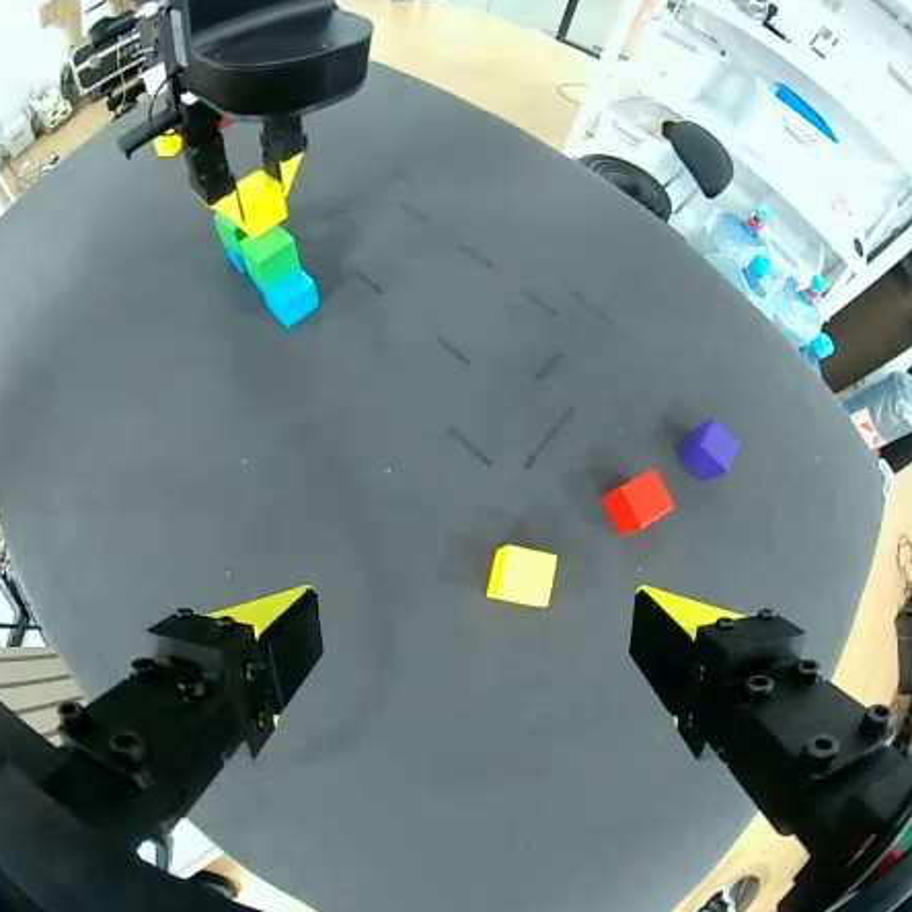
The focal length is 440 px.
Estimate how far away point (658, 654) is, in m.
0.09
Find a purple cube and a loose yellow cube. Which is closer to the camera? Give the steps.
Purple cube: pixel (705, 446), depth ≈ 28.3 cm
Loose yellow cube: pixel (520, 578), depth ≈ 23.1 cm
Compare the depths: 23.1 < 28.3
Closer to the camera: loose yellow cube
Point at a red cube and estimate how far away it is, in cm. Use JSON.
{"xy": [637, 504], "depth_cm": 25.8}
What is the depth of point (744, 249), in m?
1.00
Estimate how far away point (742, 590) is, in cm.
28.8
